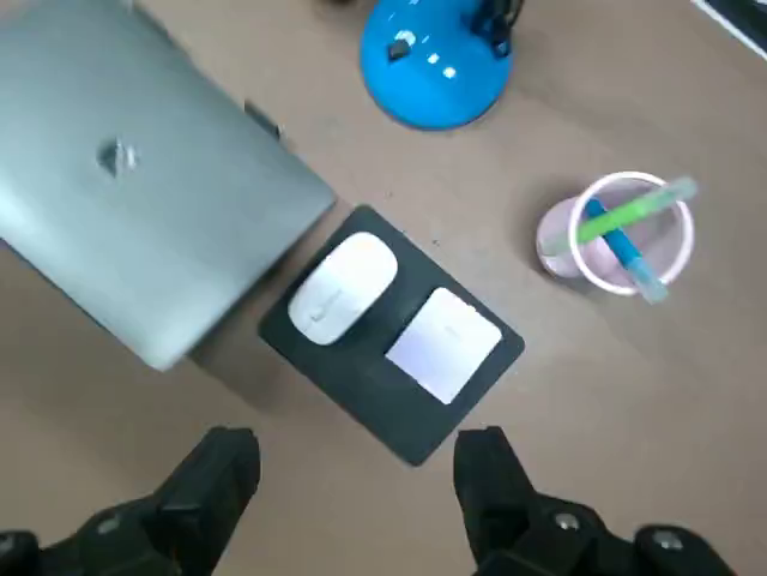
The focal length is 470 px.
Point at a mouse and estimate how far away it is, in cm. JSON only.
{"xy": [344, 289], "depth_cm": 39.4}
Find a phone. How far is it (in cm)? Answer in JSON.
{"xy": [444, 342], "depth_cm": 40.8}
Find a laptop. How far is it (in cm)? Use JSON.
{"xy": [132, 179], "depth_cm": 35.6}
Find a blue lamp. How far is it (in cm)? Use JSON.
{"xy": [432, 59], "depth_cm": 39.7}
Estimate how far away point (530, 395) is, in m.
0.418
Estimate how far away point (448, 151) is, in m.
0.411
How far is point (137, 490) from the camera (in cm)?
43.1
